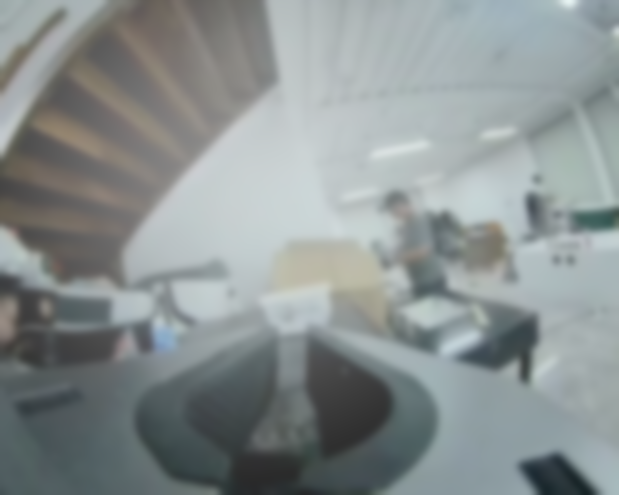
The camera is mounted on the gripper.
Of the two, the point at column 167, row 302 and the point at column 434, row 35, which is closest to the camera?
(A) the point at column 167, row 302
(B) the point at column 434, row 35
A
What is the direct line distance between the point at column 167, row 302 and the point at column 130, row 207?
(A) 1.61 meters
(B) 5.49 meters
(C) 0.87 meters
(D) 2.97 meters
C
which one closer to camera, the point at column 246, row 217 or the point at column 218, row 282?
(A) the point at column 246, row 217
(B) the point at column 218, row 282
B
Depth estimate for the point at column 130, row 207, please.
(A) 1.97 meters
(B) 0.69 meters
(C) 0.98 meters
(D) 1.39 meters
D
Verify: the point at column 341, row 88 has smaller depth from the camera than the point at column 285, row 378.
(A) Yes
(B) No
B
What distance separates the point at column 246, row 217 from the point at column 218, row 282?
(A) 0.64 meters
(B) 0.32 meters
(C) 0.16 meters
A
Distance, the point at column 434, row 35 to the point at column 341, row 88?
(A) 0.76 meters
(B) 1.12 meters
B
